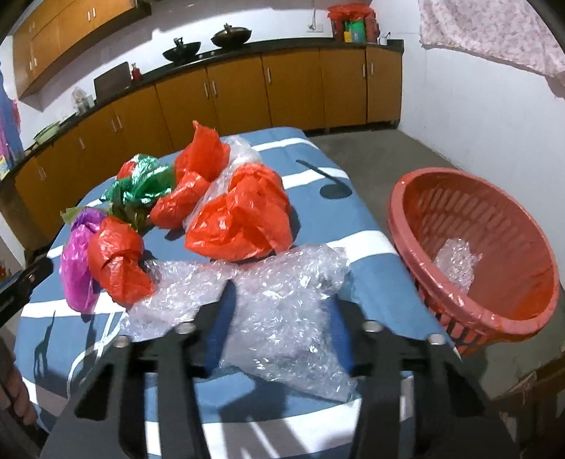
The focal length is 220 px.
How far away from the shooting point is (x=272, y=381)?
0.118 m

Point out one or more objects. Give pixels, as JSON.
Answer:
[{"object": "round red plastic basket", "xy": [473, 261]}]

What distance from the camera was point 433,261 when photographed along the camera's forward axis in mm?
343

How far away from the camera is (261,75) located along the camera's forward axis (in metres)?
1.257

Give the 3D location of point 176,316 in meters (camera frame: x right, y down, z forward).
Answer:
(-0.070, 0.057, 0.128)

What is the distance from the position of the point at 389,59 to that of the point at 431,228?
68.13 inches

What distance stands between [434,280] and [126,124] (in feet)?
6.067

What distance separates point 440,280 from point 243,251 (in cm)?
15.7

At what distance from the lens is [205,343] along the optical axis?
0.069 meters

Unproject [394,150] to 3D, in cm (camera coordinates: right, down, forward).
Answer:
(80.8, -56.9, 140.3)

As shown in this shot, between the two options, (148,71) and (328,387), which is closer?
(328,387)

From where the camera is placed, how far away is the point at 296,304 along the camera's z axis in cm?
11.7

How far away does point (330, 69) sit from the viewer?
4.232 feet

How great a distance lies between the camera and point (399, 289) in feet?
0.498

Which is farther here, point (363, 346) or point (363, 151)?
point (363, 151)

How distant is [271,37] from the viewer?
4.738ft

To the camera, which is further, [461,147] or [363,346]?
[461,147]

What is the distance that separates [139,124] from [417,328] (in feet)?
5.939
